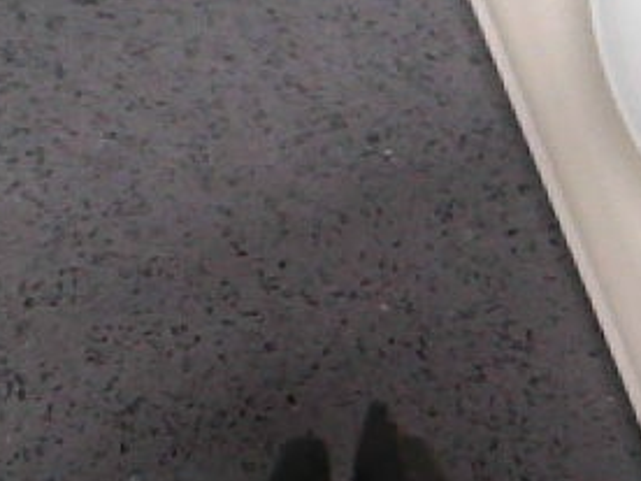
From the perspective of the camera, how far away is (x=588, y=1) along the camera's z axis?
0.278 metres

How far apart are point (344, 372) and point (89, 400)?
6.1 cm

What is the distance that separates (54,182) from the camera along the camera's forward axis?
0.938 feet

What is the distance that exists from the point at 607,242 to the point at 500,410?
0.046 metres

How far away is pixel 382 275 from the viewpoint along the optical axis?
27.1 cm

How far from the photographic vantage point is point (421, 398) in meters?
0.262

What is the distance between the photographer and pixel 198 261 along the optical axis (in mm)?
277

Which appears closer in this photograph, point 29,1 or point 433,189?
point 433,189

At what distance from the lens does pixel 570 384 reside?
0.850ft

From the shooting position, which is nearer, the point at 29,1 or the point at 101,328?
the point at 101,328

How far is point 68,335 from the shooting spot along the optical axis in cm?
27.6

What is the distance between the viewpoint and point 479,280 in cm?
26.8

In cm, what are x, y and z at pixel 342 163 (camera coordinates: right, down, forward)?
(0.5, -1.9, 27.9)

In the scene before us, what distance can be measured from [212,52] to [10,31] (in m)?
0.053

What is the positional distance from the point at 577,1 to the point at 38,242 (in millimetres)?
145

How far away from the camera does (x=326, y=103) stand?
0.283 meters

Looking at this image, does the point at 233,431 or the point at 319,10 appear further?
the point at 319,10

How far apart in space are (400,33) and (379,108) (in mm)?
20

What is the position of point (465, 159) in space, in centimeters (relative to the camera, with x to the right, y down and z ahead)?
(3.5, -2.0, 27.5)

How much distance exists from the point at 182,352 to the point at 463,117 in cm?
8.9

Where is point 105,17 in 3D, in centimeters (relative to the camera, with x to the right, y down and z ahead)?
(-5.5, -5.7, 29.6)
